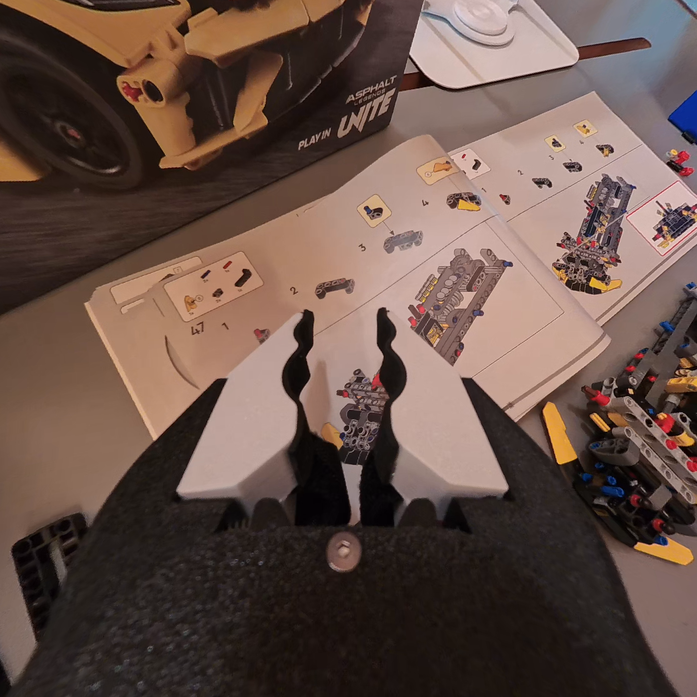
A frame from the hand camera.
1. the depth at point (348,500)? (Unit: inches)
6.4 inches
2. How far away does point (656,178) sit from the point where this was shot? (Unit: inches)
11.8 inches
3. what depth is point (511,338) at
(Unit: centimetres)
18.4 centimetres
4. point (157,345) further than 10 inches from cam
No
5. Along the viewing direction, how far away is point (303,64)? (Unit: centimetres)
16.3 centimetres
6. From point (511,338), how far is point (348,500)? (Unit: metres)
0.138 metres
